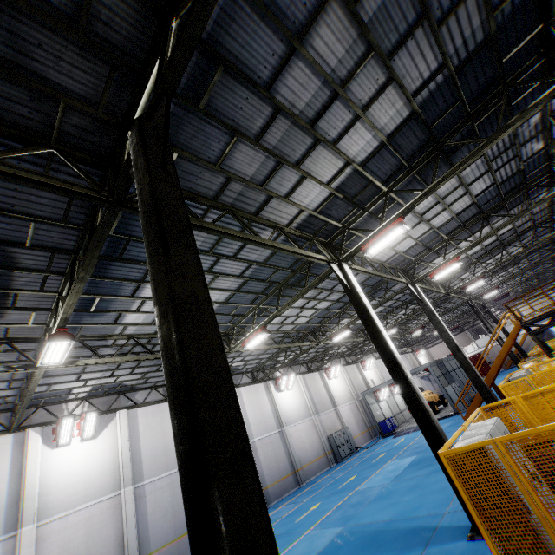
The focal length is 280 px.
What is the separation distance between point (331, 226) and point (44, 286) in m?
9.06

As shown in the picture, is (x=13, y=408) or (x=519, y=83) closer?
(x=519, y=83)

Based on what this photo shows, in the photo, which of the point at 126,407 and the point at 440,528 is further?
the point at 126,407

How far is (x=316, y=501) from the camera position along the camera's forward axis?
15.2 meters

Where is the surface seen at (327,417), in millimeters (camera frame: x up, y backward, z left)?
(-13587, -26922, -4838)

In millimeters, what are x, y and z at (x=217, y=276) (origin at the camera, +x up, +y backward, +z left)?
(48, -10172, 2209)

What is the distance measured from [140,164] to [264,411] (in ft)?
74.7

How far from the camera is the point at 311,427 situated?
2492 cm

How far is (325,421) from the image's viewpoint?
86.9 ft

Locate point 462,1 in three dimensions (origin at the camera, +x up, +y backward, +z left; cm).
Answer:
(530, -533, -355)

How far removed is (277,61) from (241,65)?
682mm

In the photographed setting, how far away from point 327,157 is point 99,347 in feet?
37.3

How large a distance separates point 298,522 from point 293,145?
16.0 metres

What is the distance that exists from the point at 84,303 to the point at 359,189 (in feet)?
31.7

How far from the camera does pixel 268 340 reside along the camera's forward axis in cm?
1866

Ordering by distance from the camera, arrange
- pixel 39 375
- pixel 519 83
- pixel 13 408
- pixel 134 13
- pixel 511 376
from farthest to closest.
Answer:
pixel 13 408
pixel 511 376
pixel 39 375
pixel 519 83
pixel 134 13

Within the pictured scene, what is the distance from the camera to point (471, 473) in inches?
194

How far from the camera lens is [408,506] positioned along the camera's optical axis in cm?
983

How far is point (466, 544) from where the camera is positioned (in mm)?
6496

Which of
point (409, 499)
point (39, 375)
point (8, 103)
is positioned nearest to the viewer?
point (8, 103)

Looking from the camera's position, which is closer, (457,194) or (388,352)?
(388,352)

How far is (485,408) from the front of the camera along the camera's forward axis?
7.95 meters

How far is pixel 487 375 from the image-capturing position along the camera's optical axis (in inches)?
727
